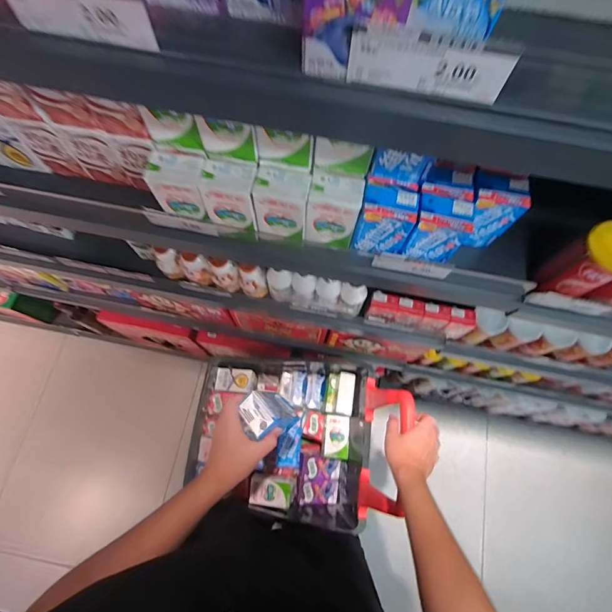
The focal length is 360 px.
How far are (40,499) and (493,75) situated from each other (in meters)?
2.026

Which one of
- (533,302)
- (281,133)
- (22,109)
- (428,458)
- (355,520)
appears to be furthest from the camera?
(355,520)

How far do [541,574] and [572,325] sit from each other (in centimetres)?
154.0

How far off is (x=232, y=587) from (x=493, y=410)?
1.209m

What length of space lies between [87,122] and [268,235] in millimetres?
259

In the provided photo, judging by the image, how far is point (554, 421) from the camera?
1.309 m

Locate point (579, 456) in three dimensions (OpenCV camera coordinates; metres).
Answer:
(1.189, 0.653, 1.577)

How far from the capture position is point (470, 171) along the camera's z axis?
44.7 centimetres

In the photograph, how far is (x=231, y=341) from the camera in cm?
117.9

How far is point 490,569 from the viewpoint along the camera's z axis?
161.8 cm

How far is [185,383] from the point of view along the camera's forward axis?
1.592m

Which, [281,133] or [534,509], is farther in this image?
[534,509]

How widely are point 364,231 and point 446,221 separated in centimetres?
9.8

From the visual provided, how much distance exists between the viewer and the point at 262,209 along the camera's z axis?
1.510 feet

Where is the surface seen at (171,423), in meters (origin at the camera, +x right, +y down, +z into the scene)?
(-0.598, 0.520, 1.610)

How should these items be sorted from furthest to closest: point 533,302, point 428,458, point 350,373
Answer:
1. point 350,373
2. point 428,458
3. point 533,302

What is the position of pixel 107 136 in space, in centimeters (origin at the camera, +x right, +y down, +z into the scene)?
(-24.4, -20.9, 44.8)

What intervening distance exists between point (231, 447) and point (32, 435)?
1543 millimetres

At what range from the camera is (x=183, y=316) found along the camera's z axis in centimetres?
110.1

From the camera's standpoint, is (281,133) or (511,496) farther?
(511,496)

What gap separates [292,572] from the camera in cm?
54.0

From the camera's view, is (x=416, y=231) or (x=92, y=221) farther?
(x=92, y=221)

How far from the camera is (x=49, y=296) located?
45.16 inches
